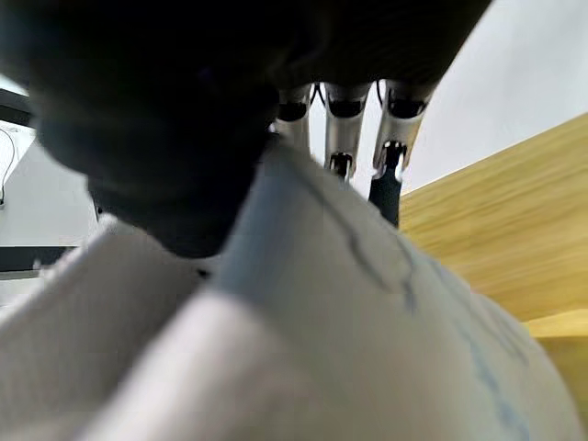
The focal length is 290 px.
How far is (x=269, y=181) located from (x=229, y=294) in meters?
0.026

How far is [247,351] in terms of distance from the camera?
0.048 m

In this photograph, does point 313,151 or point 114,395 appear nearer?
point 114,395

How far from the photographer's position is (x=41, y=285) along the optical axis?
6.3cm

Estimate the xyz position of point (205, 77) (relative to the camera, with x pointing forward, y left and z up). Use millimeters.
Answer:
(45, 12, 25)

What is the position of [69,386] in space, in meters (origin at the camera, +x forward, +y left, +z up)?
(0.054, 0.040, -0.028)

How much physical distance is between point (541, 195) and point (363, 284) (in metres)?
0.128

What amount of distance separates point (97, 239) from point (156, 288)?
19mm

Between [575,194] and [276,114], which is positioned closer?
[276,114]

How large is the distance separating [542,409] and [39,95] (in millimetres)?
137

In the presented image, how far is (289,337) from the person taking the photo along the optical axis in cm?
5.0

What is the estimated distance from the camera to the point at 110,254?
66 mm

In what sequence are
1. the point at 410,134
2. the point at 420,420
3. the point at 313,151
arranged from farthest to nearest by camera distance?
the point at 313,151 > the point at 410,134 > the point at 420,420

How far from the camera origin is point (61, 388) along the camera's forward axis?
5.4 centimetres

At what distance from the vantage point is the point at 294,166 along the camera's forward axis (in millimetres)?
67

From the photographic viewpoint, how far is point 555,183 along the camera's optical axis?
0.130 metres

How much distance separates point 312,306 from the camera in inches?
2.16

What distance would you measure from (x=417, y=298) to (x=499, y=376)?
0.031m

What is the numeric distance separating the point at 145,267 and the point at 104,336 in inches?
0.64

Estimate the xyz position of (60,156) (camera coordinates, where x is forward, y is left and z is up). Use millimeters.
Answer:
(51, 39, 14)

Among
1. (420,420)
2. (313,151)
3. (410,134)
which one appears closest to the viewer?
(420,420)

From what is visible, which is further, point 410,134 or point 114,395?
point 410,134

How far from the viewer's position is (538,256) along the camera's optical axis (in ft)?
0.429
